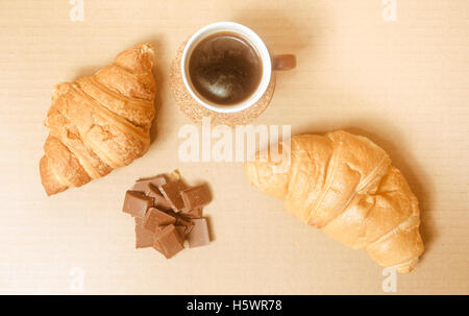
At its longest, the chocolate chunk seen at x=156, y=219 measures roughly 2.8 cm.
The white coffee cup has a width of 8.9 cm.
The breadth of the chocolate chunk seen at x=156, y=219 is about 2.0 cm.
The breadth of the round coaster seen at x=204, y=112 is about 8.6 cm.
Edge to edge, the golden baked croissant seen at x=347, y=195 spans 8.2 cm.
